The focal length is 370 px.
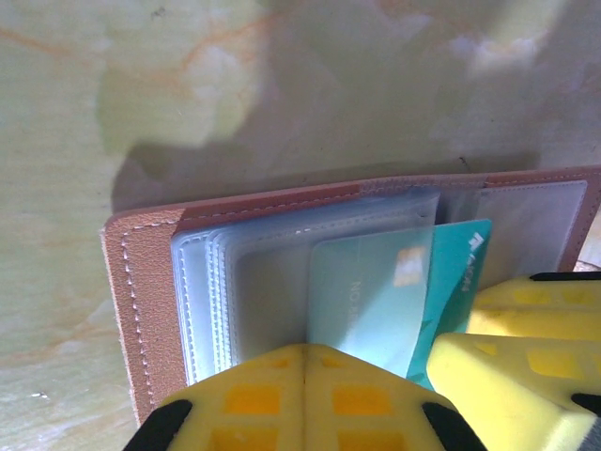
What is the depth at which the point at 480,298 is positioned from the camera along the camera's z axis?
0.402 feet

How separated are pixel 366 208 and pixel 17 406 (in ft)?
0.289

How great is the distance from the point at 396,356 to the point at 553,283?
0.060m

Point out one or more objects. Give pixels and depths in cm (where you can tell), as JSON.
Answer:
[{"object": "clear sleeves", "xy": [272, 254]}, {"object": "reddish-brown leather bifold card holder", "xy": [141, 282], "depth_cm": 7.4}]

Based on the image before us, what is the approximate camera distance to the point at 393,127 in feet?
0.310

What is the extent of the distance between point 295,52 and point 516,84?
0.074 metres

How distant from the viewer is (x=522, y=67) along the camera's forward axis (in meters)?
0.107

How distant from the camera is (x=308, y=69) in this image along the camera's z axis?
0.078 m

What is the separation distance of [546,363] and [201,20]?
0.106 meters

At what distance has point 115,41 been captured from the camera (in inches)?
2.41

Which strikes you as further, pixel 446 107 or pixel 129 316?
pixel 446 107

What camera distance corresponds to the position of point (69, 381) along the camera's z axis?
0.081m

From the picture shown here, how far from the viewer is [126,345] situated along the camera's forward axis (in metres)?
0.079

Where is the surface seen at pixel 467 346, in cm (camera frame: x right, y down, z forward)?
(4.5, 3.2, 9.8)

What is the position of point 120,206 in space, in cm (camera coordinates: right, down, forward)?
(-3.5, -0.4, 7.2)

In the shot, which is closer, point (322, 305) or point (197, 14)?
point (197, 14)

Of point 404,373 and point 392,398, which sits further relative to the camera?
point 404,373

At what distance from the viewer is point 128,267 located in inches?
2.85
